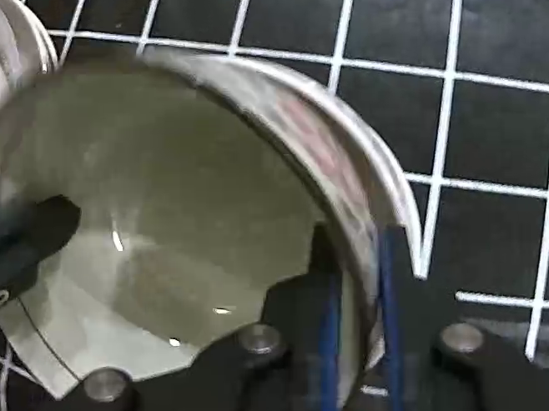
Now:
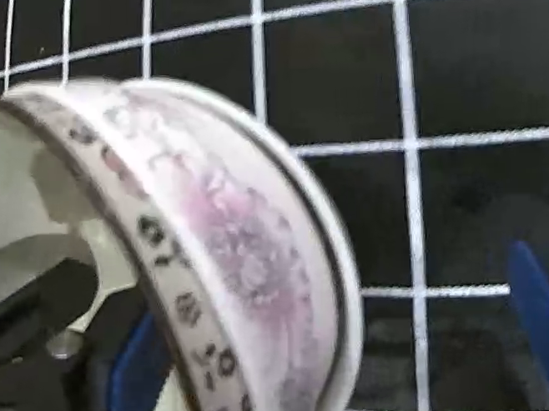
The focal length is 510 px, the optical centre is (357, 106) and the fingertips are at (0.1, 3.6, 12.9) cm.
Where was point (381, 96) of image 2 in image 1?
[422, 142]
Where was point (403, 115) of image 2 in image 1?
[435, 159]
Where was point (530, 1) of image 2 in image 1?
[538, 101]
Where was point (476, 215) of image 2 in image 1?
[467, 238]
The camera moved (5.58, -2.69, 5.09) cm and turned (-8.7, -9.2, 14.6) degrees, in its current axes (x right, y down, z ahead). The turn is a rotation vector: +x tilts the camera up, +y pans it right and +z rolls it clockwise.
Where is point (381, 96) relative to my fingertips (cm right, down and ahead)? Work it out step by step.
Same point in image 1: (422, 142)
Lens distortion: small
With the camera's turn undone = (422, 142) rotated by (8.7, 9.2, -14.6) degrees = (505, 36)
Parallax in x = 505 − 381 = 124 px
Pixels from centre = 505 − 357 = 148 px
Depth = (focal length × move right − pixels from centre × move ahead) ÷ parallax = (510 × 5.58 − 148 × 5.09) ÷ 124 = (2845.8 − 753.32) ÷ 124 = 2092.48 ÷ 124 = 16.9 cm
Right of the camera = (x − centre x) × depth ÷ focal length = (381 − 357) × 16.9 ÷ 510 = 0.8 cm
Down from the camera = (y − centre y) × depth ÷ focal length = (96 − 106) × 16.9 ÷ 510 = -0.3 cm
From the fingertips = (right, down, depth) − fingertips = (0.8, -0.3, 16.9) − (0.1, 3.6, 12.9) = (0.7, -3.9, 4.0) cm
If I closed now, would that point be between the fingertips? no
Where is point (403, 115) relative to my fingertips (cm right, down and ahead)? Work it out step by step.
Same point in image 1: (435, 159)
Lens distortion: small
With the camera's turn undone = (435, 159) rotated by (8.7, 9.2, -14.6) degrees = (522, 50)
Parallax in x = 522 − 403 = 119 px
Pixels from centre = 522 − 357 = 165 px
Depth = (focal length × move right − pixels from centre × move ahead) ÷ parallax = (510 × 5.58 − 165 × 5.09) ÷ 119 = (2845.8 − 839.85) ÷ 119 = 2005.95 ÷ 119 = 16.9 cm
Right of the camera = (x − centre x) × depth ÷ focal length = (403 − 357) × 16.9 ÷ 510 = 1.5 cm
Down from the camera = (y − centre y) × depth ÷ focal length = (115 − 106) × 16.9 ÷ 510 = 0.3 cm
From the fingertips = (right, down, depth) − fingertips = (1.5, 0.3, 16.9) − (0.1, 3.6, 12.9) = (1.4, -3.3, 4.0) cm
If I closed now, would that point be between the fingertips? no
